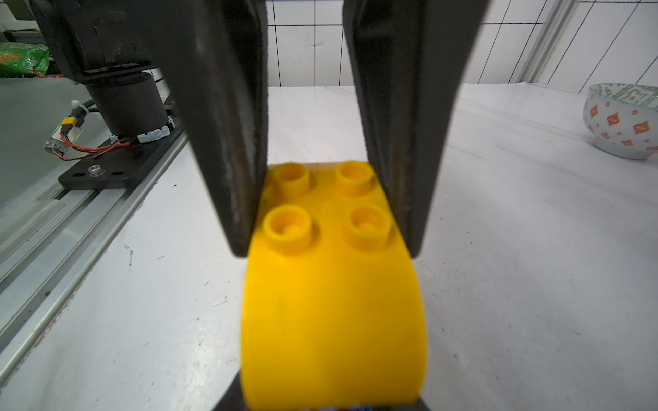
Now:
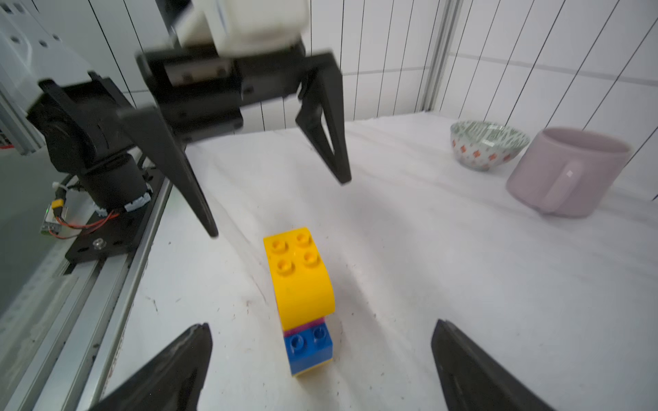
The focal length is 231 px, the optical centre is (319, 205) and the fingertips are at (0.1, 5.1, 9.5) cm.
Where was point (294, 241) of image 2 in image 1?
[334, 175]
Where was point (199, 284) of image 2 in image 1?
[192, 243]
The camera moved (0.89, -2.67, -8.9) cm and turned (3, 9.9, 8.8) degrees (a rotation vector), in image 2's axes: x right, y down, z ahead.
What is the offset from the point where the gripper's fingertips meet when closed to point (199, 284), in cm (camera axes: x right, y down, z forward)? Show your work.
In image 1: (192, 243)
Lens distortion: small
Without the rotation = (192, 243) rotated by (-3, -9.9, -8.8) degrees = (142, 286)
Disparity in x = 142 − 199 = -57 px
Pixels from centre = 142 − 319 = -177 px
Depth = (focal length × move right − pixels from centre × move ahead) / disparity = (231 × 0.89 − (-177) × (-8.9)) / (-57) = (205.59 − 1575.3) / (-57) = -1369.71 / (-57) = 24.0 cm
Right of the camera ≈ -12.5 cm
Down from the camera ≈ 7.7 cm
From the fingertips = (right, down, depth) − fingertips = (-12.5, 7.7, 24.0) − (0.1, 5.1, 9.5) = (-12.6, 2.6, 14.5) cm
Would the fingertips close on that exact spot? no
